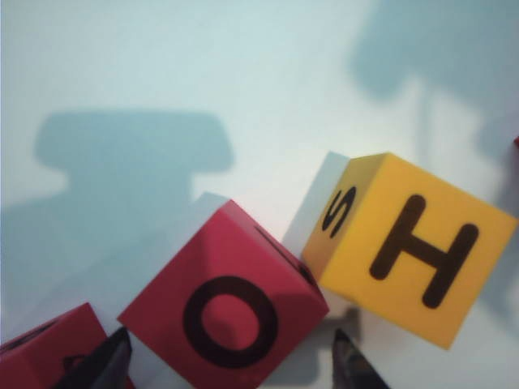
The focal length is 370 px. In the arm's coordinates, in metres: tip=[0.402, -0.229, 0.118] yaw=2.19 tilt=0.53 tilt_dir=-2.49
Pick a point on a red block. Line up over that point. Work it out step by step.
Red block: pixel (35, 360)
Spot straight below the gripper: (240, 310)
Gap right in the picture ≈ -0.071 m
Gap up in the picture ≈ -0.021 m
Picture right, in the arm's axes = (cos(yaw), sin(yaw)) = (cos(2.19), sin(2.19)) = (-0.580, 0.814)
Picture up, in the arm's axes = (-sin(yaw), cos(yaw)) = (-0.814, -0.580)
Move = gap right * picture right + gap up * picture up = -0.071 * (-0.580, 0.814) + (-0.021) * (-0.814, -0.580) = (0.058, -0.046) m
New position = tip + move = (0.402, -0.229) + (0.058, -0.046) = (0.460, -0.275) m
Length of the move = sqrt(0.058^2 + (-0.046)^2) = 0.074 m
Already lined up (within 0.02 m)? 0.074 >= 0.02, so no
